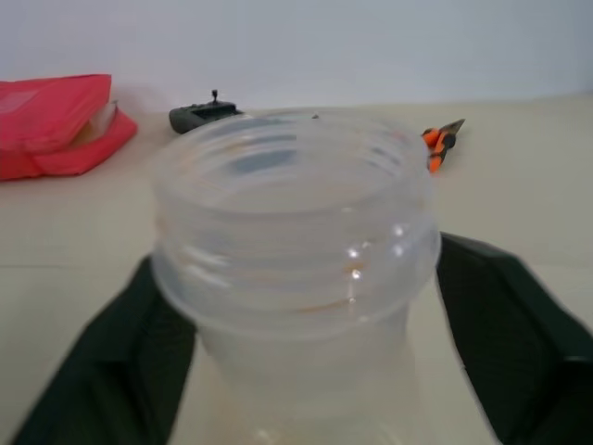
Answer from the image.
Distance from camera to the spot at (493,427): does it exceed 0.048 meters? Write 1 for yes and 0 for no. 1
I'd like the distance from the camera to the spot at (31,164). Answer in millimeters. 475 millimeters.
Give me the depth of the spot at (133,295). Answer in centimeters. About 7 centimeters.
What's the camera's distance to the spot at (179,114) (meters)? Approximately 0.60 meters.
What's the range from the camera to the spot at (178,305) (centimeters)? Estimated at 7 centimeters.
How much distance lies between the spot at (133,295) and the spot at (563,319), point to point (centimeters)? It's about 8 centimeters.
